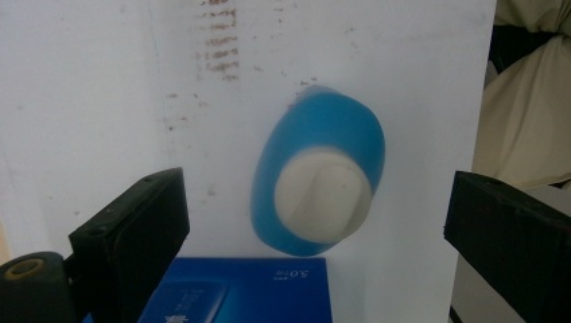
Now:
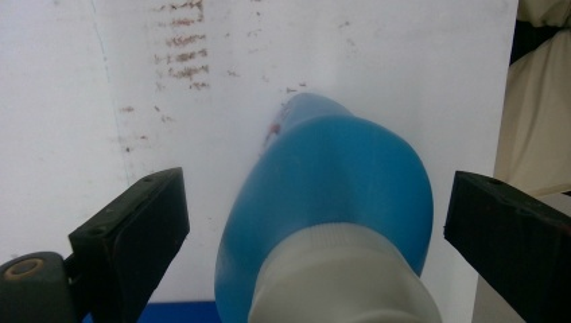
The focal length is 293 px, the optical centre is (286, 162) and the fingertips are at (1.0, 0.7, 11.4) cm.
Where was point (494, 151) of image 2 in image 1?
[474, 138]
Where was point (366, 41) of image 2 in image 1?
[367, 44]
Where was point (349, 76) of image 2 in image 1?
[352, 72]
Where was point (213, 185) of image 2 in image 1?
[237, 159]
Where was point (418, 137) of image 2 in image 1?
[408, 125]
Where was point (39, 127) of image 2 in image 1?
[102, 108]
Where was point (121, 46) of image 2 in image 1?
[170, 45]
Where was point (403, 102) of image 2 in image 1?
[396, 95]
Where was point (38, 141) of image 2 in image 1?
[100, 120]
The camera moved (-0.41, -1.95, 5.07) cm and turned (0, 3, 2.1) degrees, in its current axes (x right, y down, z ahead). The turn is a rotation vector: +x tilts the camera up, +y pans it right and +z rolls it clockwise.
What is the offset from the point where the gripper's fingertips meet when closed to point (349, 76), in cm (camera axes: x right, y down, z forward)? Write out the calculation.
In image 1: (352, 72)
Lens distortion: small
Without the rotation = (352, 72) rotated by (0, -3, -2.1) degrees = (333, 71)
Disparity in x = 333 - 349 = -16 px
Pixels from centre = 333 - 286 = 47 px
Depth = (focal length * move right - pixels from centre * move ahead) / disparity = (293 * (-0.41) - 47 * 5.07) / (-16) = (-120.13 - 238.29) / (-16) = -358.42 / (-16) = 22.4 cm
Right of the camera = (x - centre x) * depth / focal length = (349 - 286) * 22.4 / 293 = 4.8 cm
Down from the camera = (y - centre y) * depth / focal length = (76 - 162) * 22.4 / 293 = -6.6 cm
Offset = (right, down, depth) - fingertips = (4.8, -6.6, 22.4) - (1.0, 0.7, 11.4) = (3.8, -7.3, 11.0) cm
Between the fingers? no
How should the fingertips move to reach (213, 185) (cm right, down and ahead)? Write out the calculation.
In image 1: (237, 159)
Lens distortion: small
Without the rotation = (237, 159) rotated by (0, -3, -2.1) degrees = (221, 161)
Disparity in y = 161 - 185 = -24 px
Pixels from centre = 161 - 162 = -1 px
Depth = (focal length * move down - pixels from centre * move ahead) / disparity = (293 * (-1.95) - (-1) * 5.07) / (-24) = (-571.35 - (-5.07)) / (-24) = -566.28 / (-24) = 23.6 cm
Right of the camera = (x - centre x) * depth / focal length = (213 - 286) * 23.6 / 293 = -5.9 cm
Down from the camera = (y - centre y) * depth / focal length = (185 - 162) * 23.6 / 293 = 1.9 cm
Offset = (right, down, depth) - fingertips = (-5.9, 1.9, 23.6) - (1.0, 0.7, 11.4) = (-6.9, 1.2, 12.2) cm
Between the fingers? no
